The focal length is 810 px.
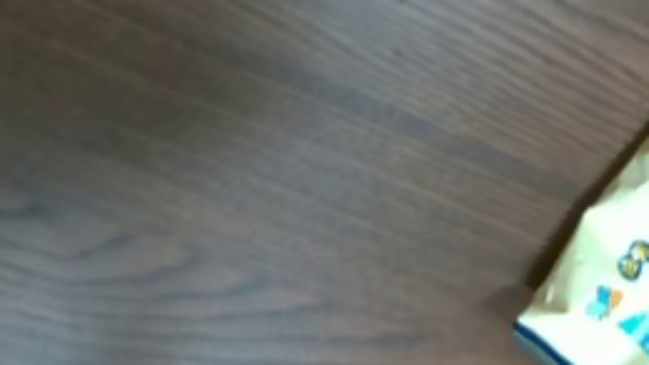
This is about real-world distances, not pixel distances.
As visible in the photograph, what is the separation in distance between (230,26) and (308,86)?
3.9 cm

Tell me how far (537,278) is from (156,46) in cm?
19.8

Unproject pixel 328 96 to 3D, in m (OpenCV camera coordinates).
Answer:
(0.002, -0.035, 0.336)

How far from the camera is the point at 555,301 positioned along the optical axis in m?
0.353

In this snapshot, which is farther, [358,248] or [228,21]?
[358,248]

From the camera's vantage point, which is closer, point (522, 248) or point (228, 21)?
point (228, 21)

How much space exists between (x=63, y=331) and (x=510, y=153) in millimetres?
210

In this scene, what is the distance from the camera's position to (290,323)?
0.366m

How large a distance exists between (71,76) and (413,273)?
0.553ft

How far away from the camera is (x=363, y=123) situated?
0.342 m

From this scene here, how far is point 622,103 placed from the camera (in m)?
0.353

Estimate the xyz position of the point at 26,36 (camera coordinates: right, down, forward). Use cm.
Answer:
(-11.6, -5.7, 31.7)

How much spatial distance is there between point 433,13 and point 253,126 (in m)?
0.086

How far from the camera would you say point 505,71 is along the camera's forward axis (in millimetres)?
342

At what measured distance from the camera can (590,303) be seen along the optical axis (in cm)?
35.2

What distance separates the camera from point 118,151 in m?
0.334

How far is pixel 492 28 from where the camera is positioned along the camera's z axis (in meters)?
0.336

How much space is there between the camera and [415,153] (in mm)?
348

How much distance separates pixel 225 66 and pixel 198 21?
0.021 metres

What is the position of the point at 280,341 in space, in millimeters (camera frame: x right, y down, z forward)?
(-20, 72, 368)
